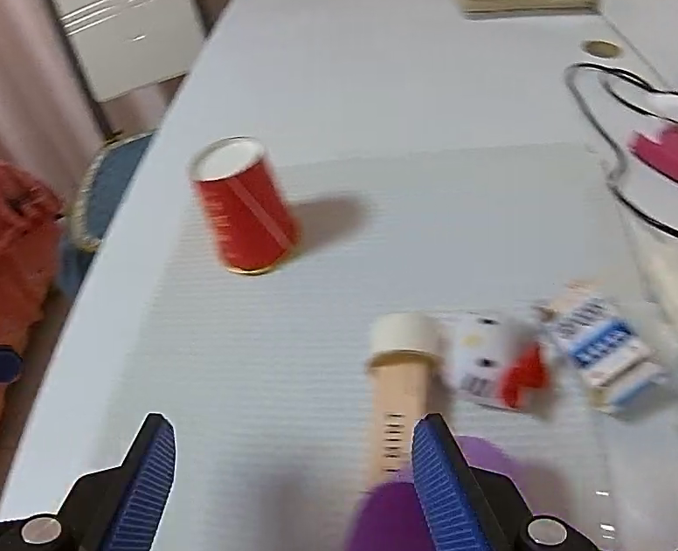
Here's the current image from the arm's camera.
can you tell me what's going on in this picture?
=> a gripper with two blue-padded fingers is held over a white table with a few small items scattered on it.
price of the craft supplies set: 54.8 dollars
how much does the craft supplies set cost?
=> 54.8 dollars
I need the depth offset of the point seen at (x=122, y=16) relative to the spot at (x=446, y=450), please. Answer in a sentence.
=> The range offset of the point seen at (x=122, y=16) beyond the spot at (x=446, y=450) is 967 mm.
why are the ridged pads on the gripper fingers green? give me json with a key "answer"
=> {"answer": "they aren't green, the ridged pads are blue"}
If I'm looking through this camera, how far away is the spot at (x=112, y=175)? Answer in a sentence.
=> In this image, the depth of the spot at (x=112, y=175) is roughly 1126 mm.
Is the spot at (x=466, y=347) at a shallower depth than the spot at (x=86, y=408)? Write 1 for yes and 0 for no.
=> 1
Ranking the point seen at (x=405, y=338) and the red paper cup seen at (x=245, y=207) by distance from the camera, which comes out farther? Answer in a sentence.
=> Between the point seen at (x=405, y=338) and the red paper cup seen at (x=245, y=207), the object deeper in the scene is the red paper cup.
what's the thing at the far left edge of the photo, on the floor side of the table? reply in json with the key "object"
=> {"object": "some crumpled orange-red fabric, maybe a garment"}
